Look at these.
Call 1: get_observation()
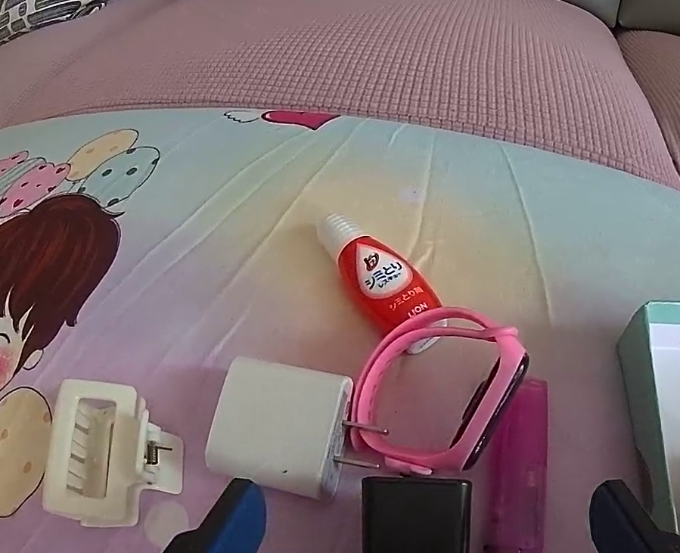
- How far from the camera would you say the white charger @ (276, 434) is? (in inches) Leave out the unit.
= 5.5
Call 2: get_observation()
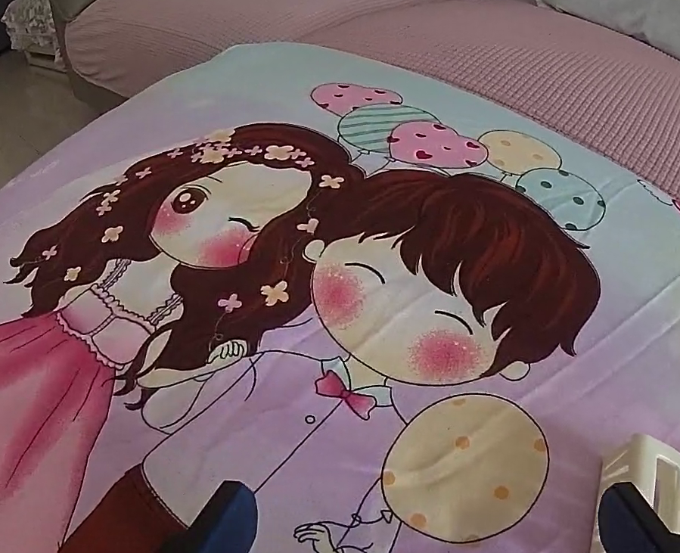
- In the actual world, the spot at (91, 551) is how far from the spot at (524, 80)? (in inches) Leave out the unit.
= 18.8
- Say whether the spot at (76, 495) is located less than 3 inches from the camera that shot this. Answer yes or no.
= no
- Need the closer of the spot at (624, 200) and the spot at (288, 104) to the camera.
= spot at (624, 200)
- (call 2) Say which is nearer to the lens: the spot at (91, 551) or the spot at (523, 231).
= spot at (91, 551)
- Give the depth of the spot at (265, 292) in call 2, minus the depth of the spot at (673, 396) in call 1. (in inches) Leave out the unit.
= 2.5
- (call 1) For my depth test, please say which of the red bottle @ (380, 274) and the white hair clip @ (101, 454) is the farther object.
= red bottle
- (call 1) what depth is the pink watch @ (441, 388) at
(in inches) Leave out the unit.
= 6.7
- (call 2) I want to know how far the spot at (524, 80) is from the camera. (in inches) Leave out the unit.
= 15.7
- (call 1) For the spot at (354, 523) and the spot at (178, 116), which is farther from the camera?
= spot at (178, 116)
